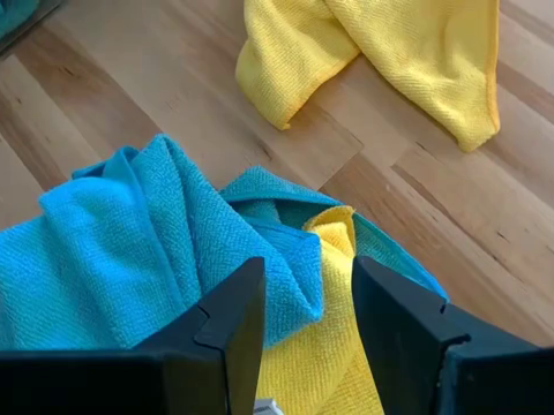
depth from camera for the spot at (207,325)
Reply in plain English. Relative to the camera, the spot at (207,325) sits at a depth of 6.5 cm.
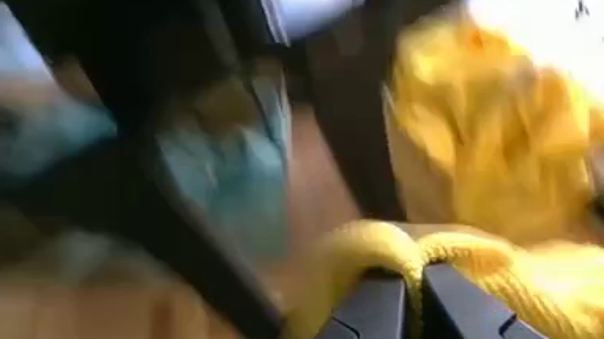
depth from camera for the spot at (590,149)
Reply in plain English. Relative to the camera, the spot at (590,149) sits at a depth of 35.3 cm.
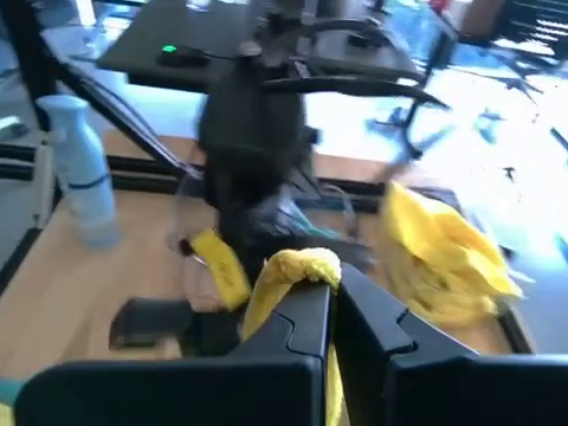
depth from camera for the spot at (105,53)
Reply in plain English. Relative to the camera, the spot at (105,53) sits at a depth of 94.0 cm.
